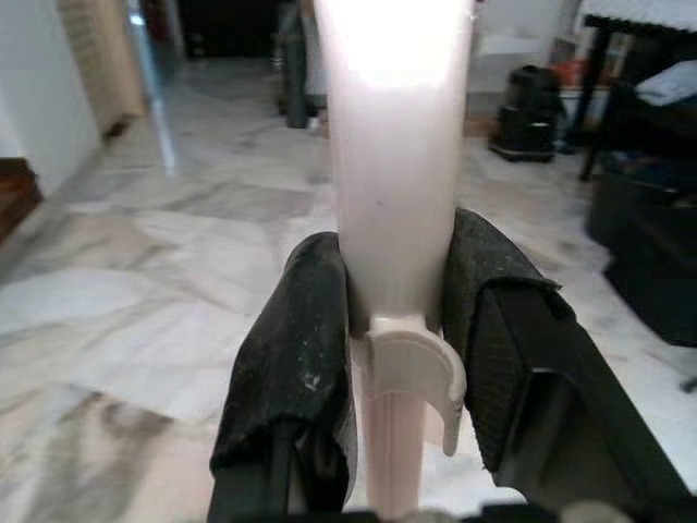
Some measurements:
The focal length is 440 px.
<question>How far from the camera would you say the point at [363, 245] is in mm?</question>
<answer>The scene depth at the point at [363, 245] is 75 millimetres.</answer>
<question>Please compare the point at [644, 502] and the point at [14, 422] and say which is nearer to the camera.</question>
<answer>When the point at [644, 502] and the point at [14, 422] are compared by distance to the camera, the closer is the point at [644, 502].</answer>
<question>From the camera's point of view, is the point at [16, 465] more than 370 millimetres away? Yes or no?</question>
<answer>yes</answer>
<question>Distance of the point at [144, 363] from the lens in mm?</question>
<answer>The image puts the point at [144, 363] at a depth of 1069 millimetres.</answer>
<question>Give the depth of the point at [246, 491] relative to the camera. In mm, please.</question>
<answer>Along the camera's viewing axis, the point at [246, 491] is 85 millimetres out.</answer>
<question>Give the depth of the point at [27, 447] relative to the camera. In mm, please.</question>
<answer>The distance from the camera to the point at [27, 447] is 900 millimetres.</answer>
